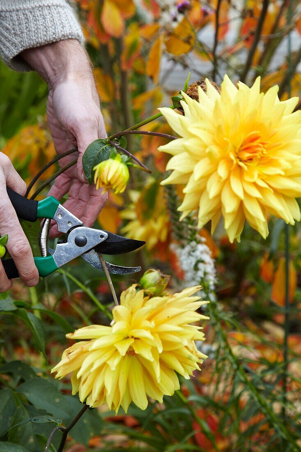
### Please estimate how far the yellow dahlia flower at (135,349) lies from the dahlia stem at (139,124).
20.8 cm

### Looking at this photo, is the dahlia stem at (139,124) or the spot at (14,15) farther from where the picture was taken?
the spot at (14,15)

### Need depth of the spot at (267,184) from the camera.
57.8 cm

